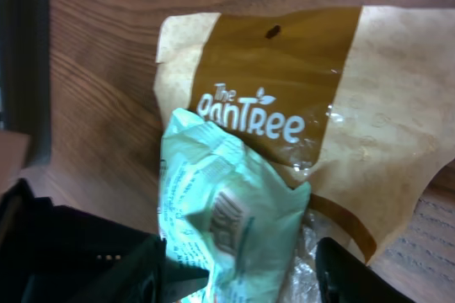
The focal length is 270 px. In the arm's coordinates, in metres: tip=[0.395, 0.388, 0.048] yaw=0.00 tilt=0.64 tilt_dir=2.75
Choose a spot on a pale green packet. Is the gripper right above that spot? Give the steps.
Pale green packet: pixel (232, 209)
Going straight down, the gripper lands at: (266, 235)
Gap right in the picture ≈ -0.014 m
Gap up in the picture ≈ 0.008 m
Picture right, in the arm's axes = (cos(yaw), sin(yaw)) = (cos(0.00), sin(0.00)) = (1.000, 0.000)
Picture up, in the arm's axes = (-sin(yaw), cos(yaw)) = (0.000, 1.000)
Move = gap right · picture right + gap up · picture up = -0.014 · (1.000, 0.000) + 0.008 · (0.000, 1.000) = (-0.014, 0.008) m
New position = tip + move = (0.395, 0.388) + (-0.014, 0.008) = (0.381, 0.396) m
Distance to move = √((-0.014)² + 0.008²) = 0.016 m
Lined up (within 0.02 m)? 0.016 < 0.02, so yes
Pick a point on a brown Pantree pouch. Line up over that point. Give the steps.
Brown Pantree pouch: pixel (346, 87)
Going straight down, the gripper lands at: (266, 235)
Gap right in the picture ≈ 0.021 m
Gap up in the picture ≈ 0.055 m
Picture right, in the arm's axes = (cos(yaw), sin(yaw)) = (cos(0.00), sin(0.00)) = (1.000, 0.000)
Picture up, in the arm's axes = (-sin(yaw), cos(yaw)) = (0.000, 1.000)
Move = gap right · picture right + gap up · picture up = 0.021 · (1.000, 0.000) + 0.055 · (0.000, 1.000) = (0.021, 0.055) m
New position = tip + move = (0.395, 0.388) + (0.021, 0.055) = (0.416, 0.443) m
Distance to move = √(0.021² + 0.055²) = 0.059 m
Lined up already (within 0.02 m)? 0.059 ≥ 0.02, so no
